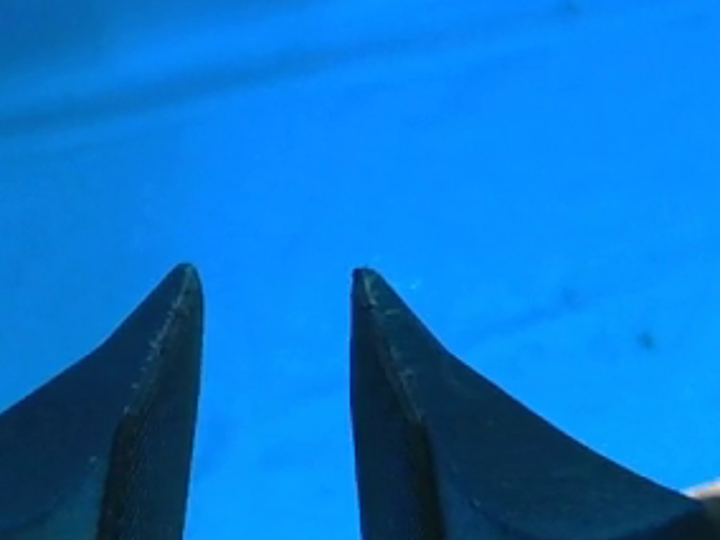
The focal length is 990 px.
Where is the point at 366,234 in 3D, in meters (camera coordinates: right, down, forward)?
(0.001, -0.010, 0.260)

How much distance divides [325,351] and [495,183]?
0.065m

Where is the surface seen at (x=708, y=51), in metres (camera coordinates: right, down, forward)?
(0.097, -0.061, 0.277)

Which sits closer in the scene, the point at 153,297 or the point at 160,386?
the point at 160,386

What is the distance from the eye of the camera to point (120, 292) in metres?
0.237

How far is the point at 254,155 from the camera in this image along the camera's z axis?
9.10 inches

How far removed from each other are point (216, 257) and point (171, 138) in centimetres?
3.7

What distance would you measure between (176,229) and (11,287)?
0.040 m

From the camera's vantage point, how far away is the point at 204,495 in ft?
0.945

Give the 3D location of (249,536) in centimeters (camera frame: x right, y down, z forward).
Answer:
(-3.4, 8.0, 30.6)

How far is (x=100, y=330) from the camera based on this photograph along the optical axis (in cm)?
24.1

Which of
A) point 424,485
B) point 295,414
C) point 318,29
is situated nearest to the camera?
point 424,485

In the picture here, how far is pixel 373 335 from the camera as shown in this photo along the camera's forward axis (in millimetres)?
119

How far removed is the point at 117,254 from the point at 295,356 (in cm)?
6.4

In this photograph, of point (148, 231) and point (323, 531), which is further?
point (323, 531)

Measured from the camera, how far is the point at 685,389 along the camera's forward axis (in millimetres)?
364

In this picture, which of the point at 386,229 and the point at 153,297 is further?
the point at 386,229

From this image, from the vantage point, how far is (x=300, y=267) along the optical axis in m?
0.257

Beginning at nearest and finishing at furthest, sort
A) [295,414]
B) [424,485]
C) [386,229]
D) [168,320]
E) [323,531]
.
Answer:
1. [424,485]
2. [168,320]
3. [386,229]
4. [295,414]
5. [323,531]

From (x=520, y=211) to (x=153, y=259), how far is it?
0.345ft

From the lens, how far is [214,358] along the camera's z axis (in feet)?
0.856

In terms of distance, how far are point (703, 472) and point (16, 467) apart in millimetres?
364

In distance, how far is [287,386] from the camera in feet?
0.914
